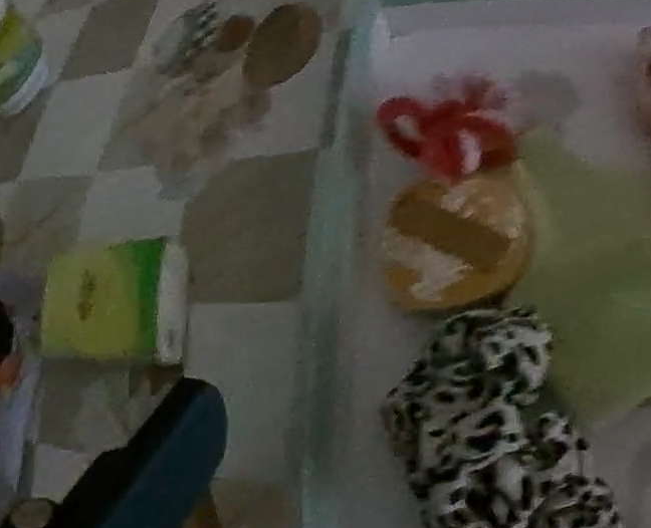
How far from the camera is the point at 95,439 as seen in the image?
241 millimetres

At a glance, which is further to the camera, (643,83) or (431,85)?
(431,85)

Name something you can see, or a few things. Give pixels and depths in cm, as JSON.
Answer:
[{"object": "leopard scrunchie", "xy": [500, 446], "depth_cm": 14.5}]

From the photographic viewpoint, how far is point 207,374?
0.236m

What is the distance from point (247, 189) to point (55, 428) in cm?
13.7

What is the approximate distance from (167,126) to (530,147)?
0.577ft

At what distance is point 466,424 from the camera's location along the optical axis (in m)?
0.152

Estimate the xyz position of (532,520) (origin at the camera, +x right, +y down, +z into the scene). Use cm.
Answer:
(5.3, 7.2, 15.4)

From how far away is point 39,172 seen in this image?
31.6 cm

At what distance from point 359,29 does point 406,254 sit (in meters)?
0.098

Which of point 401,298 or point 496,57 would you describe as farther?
point 496,57

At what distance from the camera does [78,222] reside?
0.953 ft

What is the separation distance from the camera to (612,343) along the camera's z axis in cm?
15.8

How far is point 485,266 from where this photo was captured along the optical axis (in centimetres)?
19.2

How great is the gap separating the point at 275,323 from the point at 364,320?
36mm

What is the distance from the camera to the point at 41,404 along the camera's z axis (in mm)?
257

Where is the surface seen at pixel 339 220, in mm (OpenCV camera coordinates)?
(5, -16, 222)

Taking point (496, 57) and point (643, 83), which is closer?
point (643, 83)
